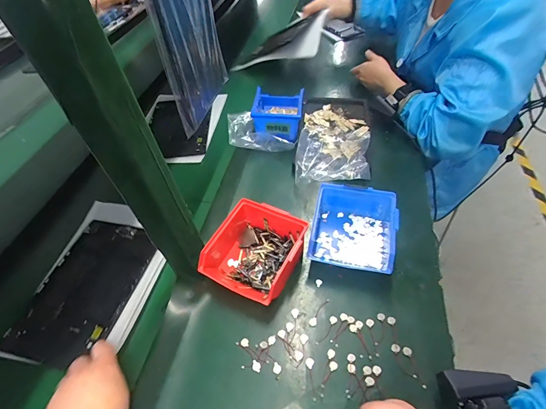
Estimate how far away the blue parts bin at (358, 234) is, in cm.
49.5
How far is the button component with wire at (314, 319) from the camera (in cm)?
44.4
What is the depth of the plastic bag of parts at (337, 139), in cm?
65.8
